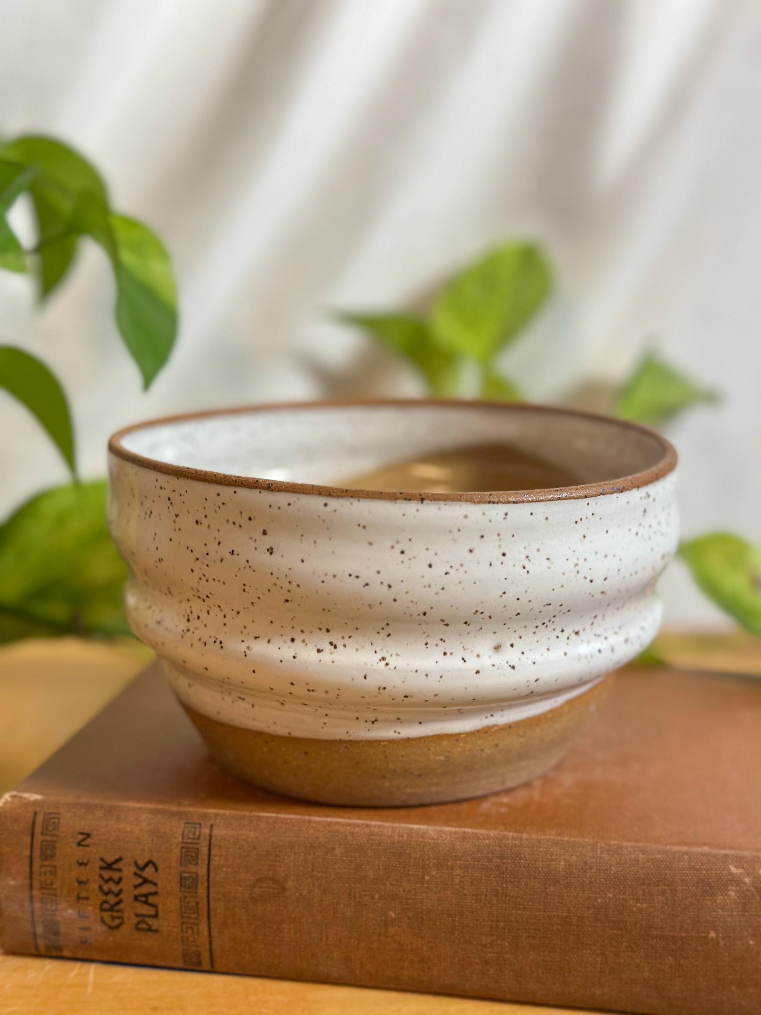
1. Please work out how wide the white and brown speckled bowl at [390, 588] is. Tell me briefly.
Best guess: 13.5 centimetres.
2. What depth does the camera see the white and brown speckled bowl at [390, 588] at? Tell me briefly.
I'd estimate 40.5 centimetres.
